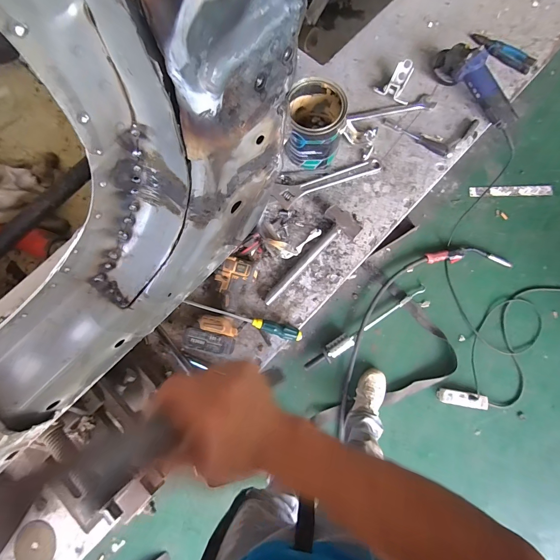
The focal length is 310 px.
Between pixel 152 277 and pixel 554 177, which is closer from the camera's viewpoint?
pixel 152 277

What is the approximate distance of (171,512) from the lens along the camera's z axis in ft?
3.951

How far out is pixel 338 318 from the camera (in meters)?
1.288

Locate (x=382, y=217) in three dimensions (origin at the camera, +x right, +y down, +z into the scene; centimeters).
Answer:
(28.4, -17.3, 84.3)

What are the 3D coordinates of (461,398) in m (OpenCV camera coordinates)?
(0.703, 0.459, 1.184)

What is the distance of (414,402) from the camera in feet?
4.030

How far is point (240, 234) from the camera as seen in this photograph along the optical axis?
0.455 m

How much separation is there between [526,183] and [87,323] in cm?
180.8

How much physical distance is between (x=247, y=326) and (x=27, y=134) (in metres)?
0.580

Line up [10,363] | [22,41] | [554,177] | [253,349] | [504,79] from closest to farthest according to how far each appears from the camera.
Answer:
[22,41] → [10,363] → [253,349] → [504,79] → [554,177]

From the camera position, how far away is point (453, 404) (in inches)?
46.79

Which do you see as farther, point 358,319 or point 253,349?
point 358,319

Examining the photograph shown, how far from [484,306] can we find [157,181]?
1418mm

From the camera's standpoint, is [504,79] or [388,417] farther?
[388,417]

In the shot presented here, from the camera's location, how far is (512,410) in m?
1.197

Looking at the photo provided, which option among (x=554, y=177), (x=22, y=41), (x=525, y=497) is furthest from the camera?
(x=554, y=177)

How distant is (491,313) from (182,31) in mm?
1497

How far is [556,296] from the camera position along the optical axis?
4.188 feet

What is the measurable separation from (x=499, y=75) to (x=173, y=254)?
1.177 m

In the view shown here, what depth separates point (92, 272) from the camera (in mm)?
353

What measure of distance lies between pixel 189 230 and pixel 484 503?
1.424 meters

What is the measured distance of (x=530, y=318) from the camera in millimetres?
1282

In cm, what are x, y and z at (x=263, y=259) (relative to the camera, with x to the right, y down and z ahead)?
(-4.4, -5.5, 83.1)
